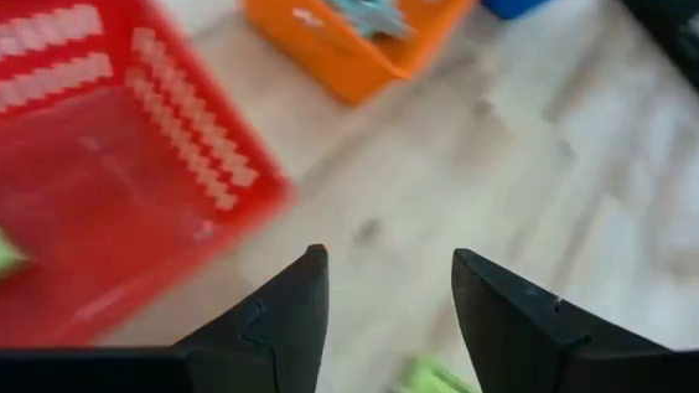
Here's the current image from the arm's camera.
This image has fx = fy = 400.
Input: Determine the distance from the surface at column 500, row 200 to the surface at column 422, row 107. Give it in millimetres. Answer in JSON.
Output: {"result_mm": 95}
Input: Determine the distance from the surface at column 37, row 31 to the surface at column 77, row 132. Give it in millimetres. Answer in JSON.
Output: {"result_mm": 54}
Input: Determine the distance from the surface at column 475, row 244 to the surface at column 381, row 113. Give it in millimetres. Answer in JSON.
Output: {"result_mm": 115}
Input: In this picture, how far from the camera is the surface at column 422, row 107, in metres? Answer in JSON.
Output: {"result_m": 0.313}
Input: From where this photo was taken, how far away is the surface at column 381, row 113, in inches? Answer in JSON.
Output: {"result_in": 11.4}
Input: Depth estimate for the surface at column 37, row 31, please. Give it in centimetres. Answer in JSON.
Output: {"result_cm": 15.0}
